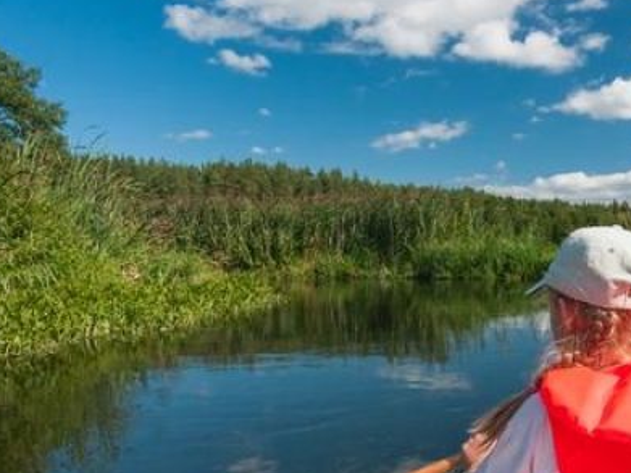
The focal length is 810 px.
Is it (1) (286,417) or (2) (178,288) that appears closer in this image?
(1) (286,417)

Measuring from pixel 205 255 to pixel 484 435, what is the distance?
19082 millimetres

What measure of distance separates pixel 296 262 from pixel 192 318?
471 inches

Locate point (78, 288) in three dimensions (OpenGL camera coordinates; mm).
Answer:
(-2675, -587, -9684)

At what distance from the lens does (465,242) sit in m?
21.7

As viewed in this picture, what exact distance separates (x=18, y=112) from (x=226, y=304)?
28.8 meters

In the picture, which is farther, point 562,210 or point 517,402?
point 562,210

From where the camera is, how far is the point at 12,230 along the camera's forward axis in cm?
924

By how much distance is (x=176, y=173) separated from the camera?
112 ft

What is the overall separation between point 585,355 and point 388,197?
23.3 metres

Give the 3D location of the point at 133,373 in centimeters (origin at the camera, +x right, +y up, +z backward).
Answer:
(-161, -122, -753)

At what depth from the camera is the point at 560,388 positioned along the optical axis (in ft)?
5.90

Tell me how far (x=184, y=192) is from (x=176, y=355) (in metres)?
24.5

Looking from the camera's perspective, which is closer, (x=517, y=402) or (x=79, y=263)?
(x=517, y=402)

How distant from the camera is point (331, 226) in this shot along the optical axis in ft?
78.3

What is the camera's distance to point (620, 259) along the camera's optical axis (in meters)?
1.98

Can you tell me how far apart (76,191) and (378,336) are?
15.4 feet

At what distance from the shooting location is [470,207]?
25747mm

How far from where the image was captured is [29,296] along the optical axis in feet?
29.3

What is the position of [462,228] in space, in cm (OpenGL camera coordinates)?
(429, 23, -2331)

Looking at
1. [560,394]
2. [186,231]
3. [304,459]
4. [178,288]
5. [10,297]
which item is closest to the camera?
[560,394]

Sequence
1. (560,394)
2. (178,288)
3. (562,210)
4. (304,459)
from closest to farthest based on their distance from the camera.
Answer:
(560,394), (304,459), (178,288), (562,210)

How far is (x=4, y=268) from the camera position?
8.92m
